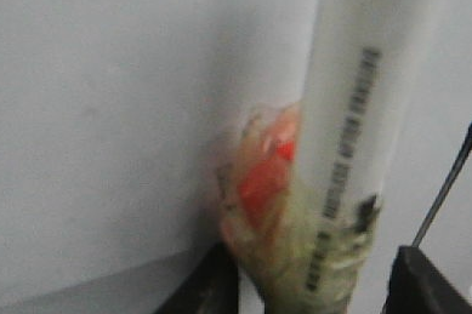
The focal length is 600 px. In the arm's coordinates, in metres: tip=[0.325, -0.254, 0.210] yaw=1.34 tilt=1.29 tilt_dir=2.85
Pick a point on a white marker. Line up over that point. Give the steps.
White marker: at (375, 67)
Where the gripper would land: (313, 286)
Offset right in the image ≈ -0.006 m, ignoring height (the point only appears right of the landing spot because of the viewpoint)
Offset up in the image ≈ -0.008 m, ignoring height (the point only appears above the landing spot because of the viewpoint)
Image right, in the arm's axes = (cos(yaw), sin(yaw)) = (cos(1.34), sin(1.34)) = (0.229, 0.973)
Image up, in the arm's axes = (-sin(yaw), cos(yaw)) = (-0.973, 0.229)
Move = offset right × image right + offset up × image up = -0.006 × (0.229, 0.973) + (-0.008) × (-0.973, 0.229) = (0.006, -0.008) m
Target = tip + move = (0.325, -0.254) + (0.006, -0.008) = (0.331, -0.262) m
Distance to move = √(0.006² + (-0.008)²) = 0.010 m
Lined up before the move (within 0.02 m)? 0.010 < 0.02, so yes
